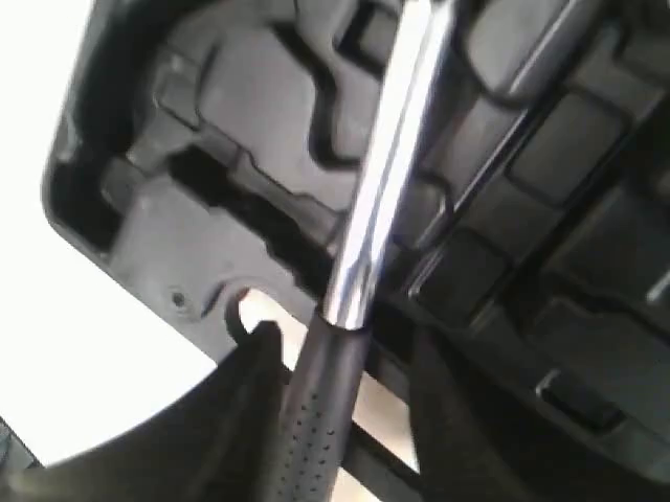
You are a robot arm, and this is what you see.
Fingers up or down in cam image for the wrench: down
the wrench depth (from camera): 13 centimeters
